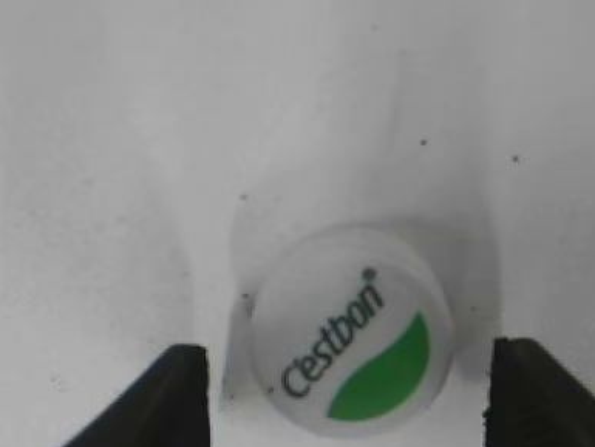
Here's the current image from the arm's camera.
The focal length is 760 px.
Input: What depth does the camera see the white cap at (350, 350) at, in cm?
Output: ~10.6 centimetres.
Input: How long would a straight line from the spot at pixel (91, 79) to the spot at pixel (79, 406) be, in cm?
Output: ~5.2 centimetres.
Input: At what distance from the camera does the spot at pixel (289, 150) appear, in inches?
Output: ~4.4 inches.
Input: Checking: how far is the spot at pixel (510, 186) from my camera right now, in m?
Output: ~0.111 metres.
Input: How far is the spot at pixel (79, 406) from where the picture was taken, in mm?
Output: ~127 millimetres.
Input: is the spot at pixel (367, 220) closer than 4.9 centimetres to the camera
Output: No.
